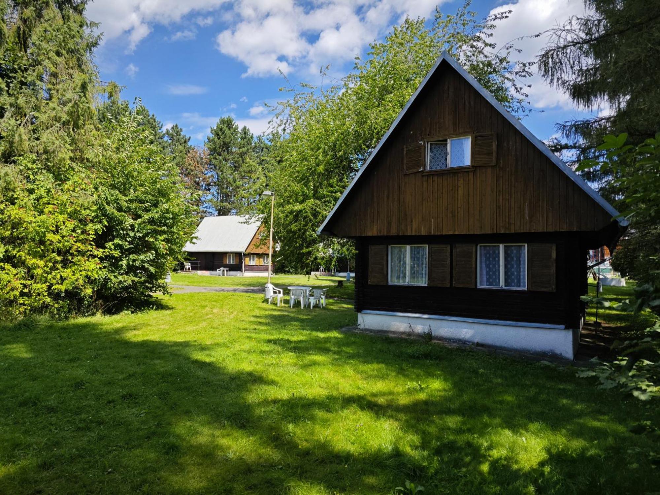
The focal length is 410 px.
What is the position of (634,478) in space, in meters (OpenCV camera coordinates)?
(3.25, 2.46, 4.38)

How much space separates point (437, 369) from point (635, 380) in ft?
20.9

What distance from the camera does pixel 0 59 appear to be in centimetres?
1572

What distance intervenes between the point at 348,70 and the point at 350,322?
15.9 m

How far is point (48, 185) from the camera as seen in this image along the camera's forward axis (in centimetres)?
1300

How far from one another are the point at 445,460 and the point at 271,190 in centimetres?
2114

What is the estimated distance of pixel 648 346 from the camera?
2.50 metres

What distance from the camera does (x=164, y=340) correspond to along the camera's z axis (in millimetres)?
11016

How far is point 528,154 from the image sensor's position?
1033cm

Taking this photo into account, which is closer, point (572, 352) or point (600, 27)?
point (572, 352)

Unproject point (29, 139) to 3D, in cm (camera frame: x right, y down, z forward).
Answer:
(-1114, -399, 1522)

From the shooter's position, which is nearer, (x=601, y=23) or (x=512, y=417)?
(x=512, y=417)

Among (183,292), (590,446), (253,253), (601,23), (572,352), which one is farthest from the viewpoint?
(253,253)

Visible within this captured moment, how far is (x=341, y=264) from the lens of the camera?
46281 mm

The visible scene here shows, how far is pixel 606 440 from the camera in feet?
17.4

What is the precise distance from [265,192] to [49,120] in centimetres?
917

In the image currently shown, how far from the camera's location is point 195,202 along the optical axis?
210 feet

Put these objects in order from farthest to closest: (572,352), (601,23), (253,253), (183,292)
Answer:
(253,253), (183,292), (601,23), (572,352)

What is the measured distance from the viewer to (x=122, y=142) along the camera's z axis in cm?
1659

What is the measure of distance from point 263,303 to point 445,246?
1123cm

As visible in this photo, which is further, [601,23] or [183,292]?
[183,292]

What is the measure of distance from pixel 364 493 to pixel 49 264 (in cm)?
1253

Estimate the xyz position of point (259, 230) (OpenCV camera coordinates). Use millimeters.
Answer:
(-6945, -1683, 40688)
